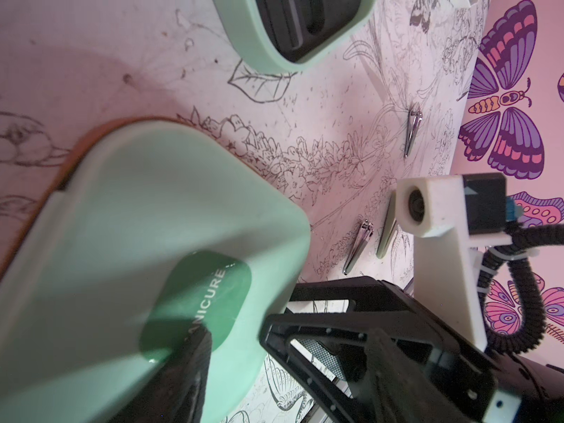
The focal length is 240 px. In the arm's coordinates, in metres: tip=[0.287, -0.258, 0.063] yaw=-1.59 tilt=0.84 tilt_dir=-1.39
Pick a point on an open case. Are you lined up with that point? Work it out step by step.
Open case: at (256, 48)
Where the gripper would land if lowered vertically: (252, 312)
Gap right in the picture ≈ 0.017 m
Gap up in the picture ≈ 0.105 m
Picture right, in the arm's axes = (cos(yaw), sin(yaw)) = (cos(-1.59), sin(-1.59)) = (-0.019, -1.000)
Picture up, in the arm's axes = (-sin(yaw), cos(yaw)) = (1.000, -0.019)
Move = gap right · picture right + gap up · picture up = 0.017 · (-0.019, -1.000) + 0.105 · (1.000, -0.019) = (0.105, -0.019) m
Goal = tip + move = (0.287, -0.258) + (0.105, -0.019) = (0.392, -0.277) m
Distance to move = √(0.105² + (-0.019)²) = 0.107 m
Lined up (within 0.02 m)? 0.107 ≥ 0.02, so no
